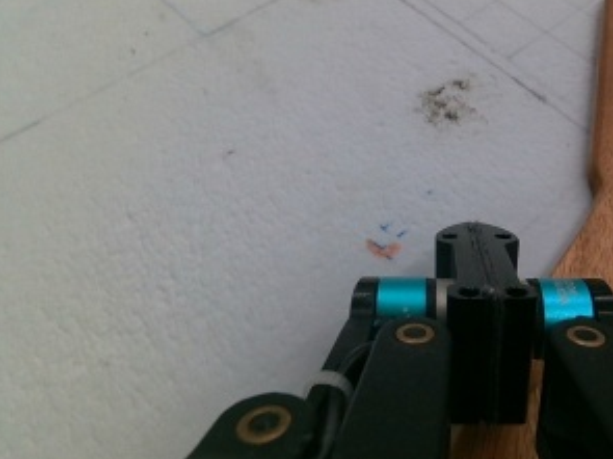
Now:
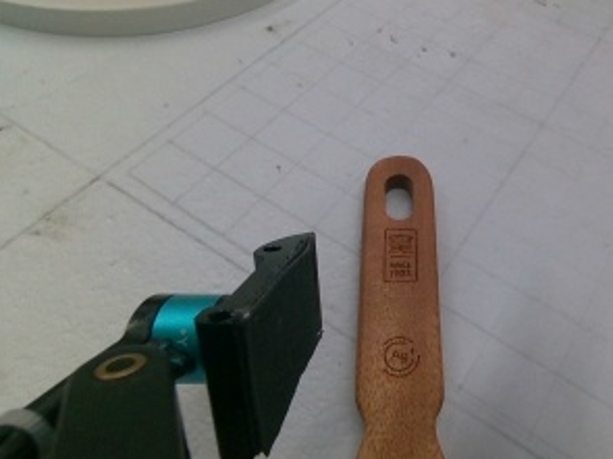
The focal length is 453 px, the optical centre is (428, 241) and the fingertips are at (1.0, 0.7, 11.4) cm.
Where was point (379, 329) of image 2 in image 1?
out of view
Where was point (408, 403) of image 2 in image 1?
out of view
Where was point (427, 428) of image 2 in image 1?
out of view
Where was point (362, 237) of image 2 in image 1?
[601, 41]
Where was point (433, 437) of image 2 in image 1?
out of view
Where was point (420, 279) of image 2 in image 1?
out of view
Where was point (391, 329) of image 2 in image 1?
out of view
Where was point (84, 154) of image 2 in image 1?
out of view
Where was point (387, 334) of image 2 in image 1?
out of view
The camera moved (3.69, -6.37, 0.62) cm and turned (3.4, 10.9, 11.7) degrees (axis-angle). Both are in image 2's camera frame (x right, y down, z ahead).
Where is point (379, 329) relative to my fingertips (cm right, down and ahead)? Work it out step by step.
Match in image 1: out of view, so can't triangulate
Depth ≈ 13.4 cm
Right of the camera = (x − centre x) × depth ÷ focal length = (379 − 428) × 13.4 ÷ 453 = -1.4 cm
Down from the camera = (y − centre y) × depth ÷ focal length = (329 − 241) × 13.4 ÷ 453 = 2.6 cm
From the fingertips = (right, down, depth) − fingertips = (-1.4, 2.6, 13.4) − (1.0, 0.7, 11.4) = (-2.4, 1.9, 2.0) cm
Between the fingers? no
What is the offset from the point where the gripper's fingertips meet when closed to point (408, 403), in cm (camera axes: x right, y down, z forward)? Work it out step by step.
Match in image 1: out of view, so can't triangulate
Depth ≈ 12.4 cm
Right of the camera = (x − centre x) × depth ÷ focal length = (408 − 428) × 12.4 ÷ 453 = -0.5 cm
Down from the camera = (y − centre y) × depth ÷ focal length = (403 − 241) × 12.4 ÷ 453 = 4.4 cm
From the fingertips = (right, down, depth) − fingertips = (-0.5, 4.4, 12.4) − (1.0, 0.7, 11.4) = (-1.5, 3.7, 1.0) cm
Between the fingers? no
